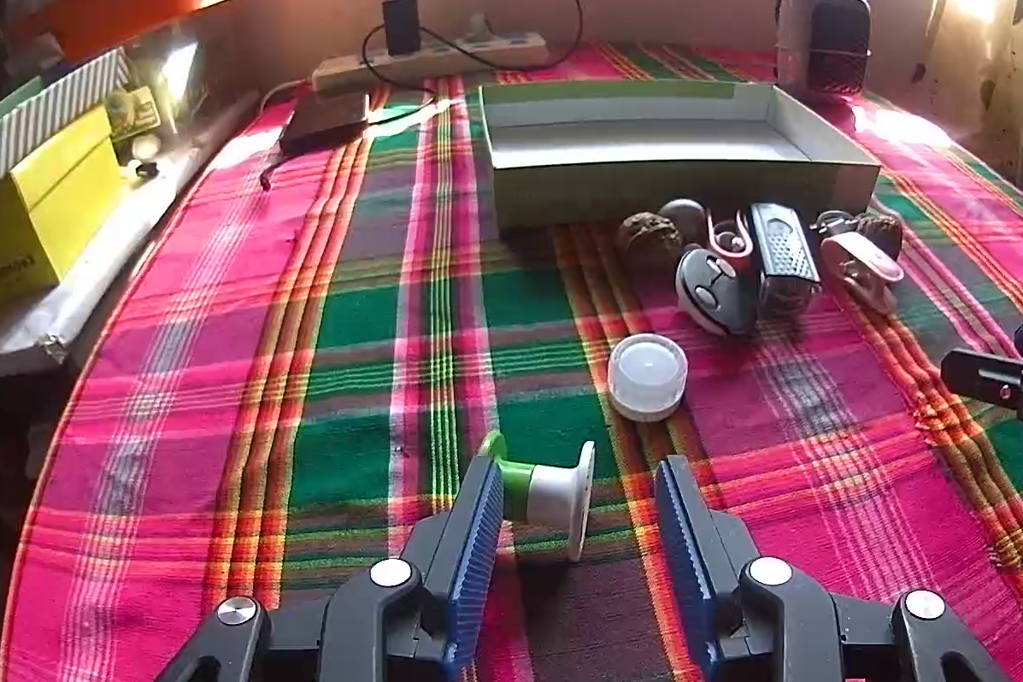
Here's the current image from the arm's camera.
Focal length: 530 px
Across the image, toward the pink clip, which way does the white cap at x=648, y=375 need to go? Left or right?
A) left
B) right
B) right
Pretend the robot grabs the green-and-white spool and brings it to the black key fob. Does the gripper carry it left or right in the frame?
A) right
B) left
A) right
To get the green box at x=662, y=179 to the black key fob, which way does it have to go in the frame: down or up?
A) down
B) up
A) down
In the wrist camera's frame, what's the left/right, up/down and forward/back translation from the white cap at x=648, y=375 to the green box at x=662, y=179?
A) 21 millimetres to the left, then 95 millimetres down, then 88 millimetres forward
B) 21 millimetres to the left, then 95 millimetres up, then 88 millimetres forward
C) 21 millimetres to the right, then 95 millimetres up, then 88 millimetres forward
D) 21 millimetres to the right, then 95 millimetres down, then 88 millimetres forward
C) 21 millimetres to the right, then 95 millimetres up, then 88 millimetres forward
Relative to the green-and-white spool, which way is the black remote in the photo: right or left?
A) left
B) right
B) right
